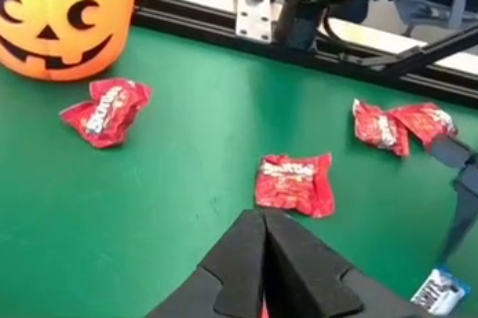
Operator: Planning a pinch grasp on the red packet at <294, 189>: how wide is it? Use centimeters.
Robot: 7.2cm
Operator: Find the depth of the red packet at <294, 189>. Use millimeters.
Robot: 425mm
